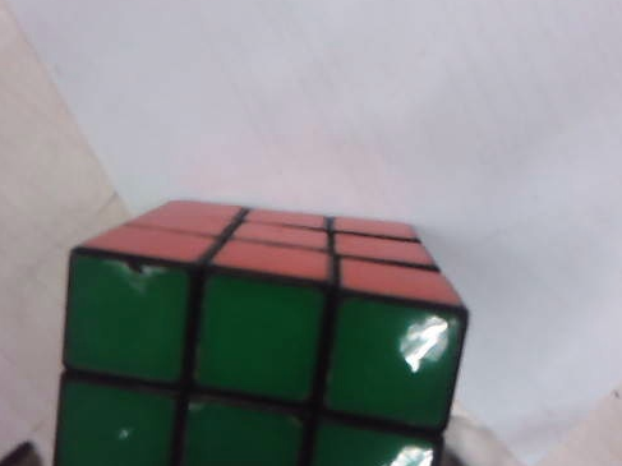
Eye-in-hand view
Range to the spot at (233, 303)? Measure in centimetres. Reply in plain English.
About 9 cm.

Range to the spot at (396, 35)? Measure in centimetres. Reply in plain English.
About 13 cm.

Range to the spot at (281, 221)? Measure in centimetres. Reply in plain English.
About 13 cm.

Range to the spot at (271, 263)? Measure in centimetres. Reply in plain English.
About 9 cm.

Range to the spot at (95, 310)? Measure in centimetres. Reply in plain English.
About 9 cm.

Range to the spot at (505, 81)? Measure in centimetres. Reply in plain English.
About 13 cm.

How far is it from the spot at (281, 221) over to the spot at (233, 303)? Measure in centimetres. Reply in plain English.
approx 4 cm

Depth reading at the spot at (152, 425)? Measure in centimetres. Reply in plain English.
About 9 cm.

